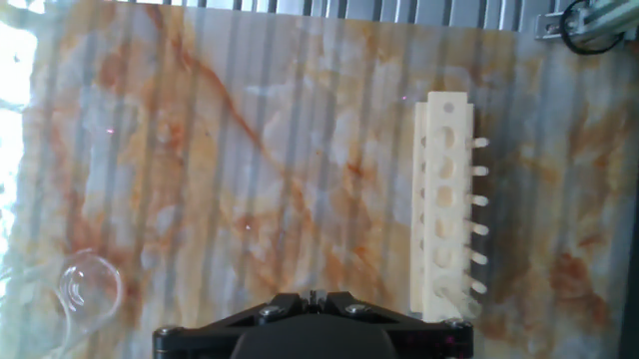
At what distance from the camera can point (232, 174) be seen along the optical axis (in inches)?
20.53

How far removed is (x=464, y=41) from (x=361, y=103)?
0.449 feet

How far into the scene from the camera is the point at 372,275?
52.4 cm

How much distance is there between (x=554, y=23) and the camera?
0.508m

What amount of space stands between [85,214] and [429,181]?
1.273 feet

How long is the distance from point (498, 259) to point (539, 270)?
49 mm

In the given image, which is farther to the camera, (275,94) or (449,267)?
(275,94)

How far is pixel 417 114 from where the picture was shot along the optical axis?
0.516m

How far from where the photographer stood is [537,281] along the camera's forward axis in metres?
0.524

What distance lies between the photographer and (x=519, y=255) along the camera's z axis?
52.4 cm

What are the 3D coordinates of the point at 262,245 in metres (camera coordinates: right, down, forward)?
(-0.070, 0.082, 0.523)

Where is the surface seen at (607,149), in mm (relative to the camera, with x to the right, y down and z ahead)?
(328, -30, 522)

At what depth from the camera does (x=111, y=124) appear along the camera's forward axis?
52.0 centimetres

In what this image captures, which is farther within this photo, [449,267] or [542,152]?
[542,152]

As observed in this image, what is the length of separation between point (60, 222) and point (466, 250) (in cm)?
45.0

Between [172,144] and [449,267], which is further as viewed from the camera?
[172,144]

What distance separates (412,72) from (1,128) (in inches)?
18.81

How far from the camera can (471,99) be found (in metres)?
0.520

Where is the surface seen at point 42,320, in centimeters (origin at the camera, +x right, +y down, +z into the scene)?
(-32.3, 16.8, 52.2)

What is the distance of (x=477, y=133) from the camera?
1.709 feet

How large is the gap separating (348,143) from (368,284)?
0.546ft
